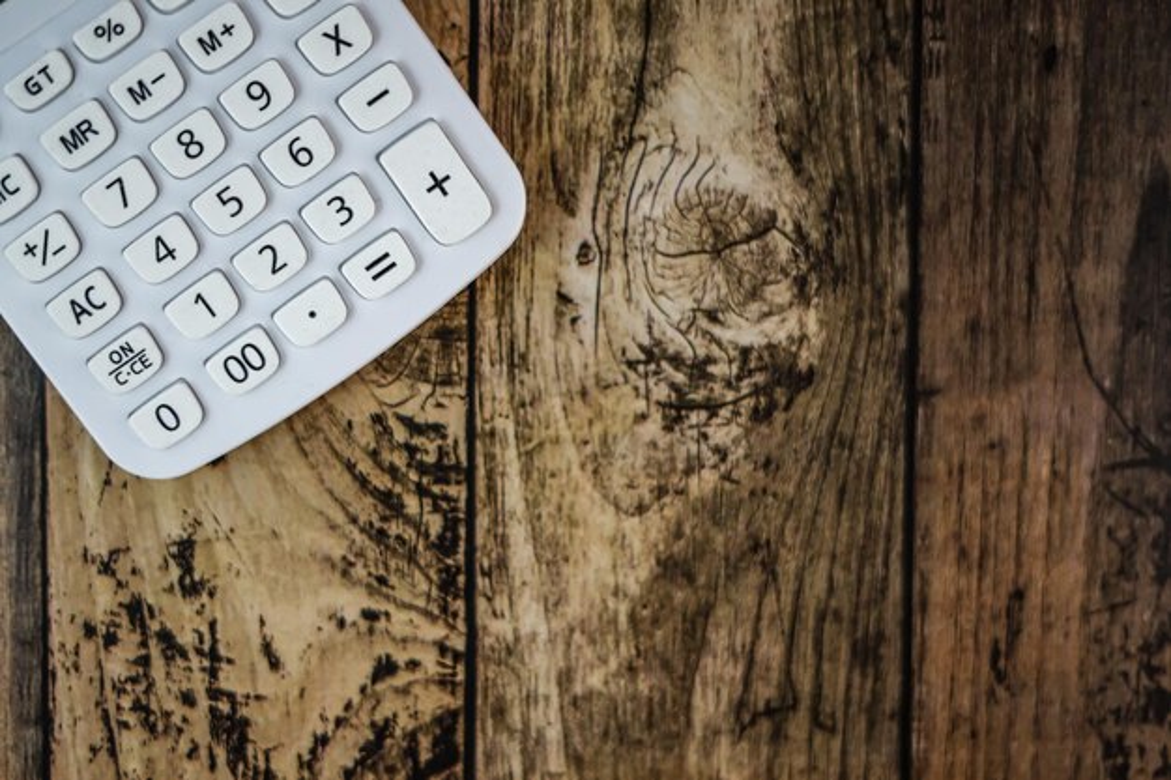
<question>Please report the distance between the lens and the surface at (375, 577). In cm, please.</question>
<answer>It's 35.9 cm away.</answer>
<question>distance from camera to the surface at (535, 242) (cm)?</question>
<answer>Estimated at 35.3 cm.</answer>
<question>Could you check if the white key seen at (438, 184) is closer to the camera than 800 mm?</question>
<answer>Yes.</answer>
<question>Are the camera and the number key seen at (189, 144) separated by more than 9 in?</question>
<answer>Yes.</answer>
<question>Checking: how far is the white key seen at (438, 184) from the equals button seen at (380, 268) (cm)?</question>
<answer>Around 2.1 cm, point to point.</answer>
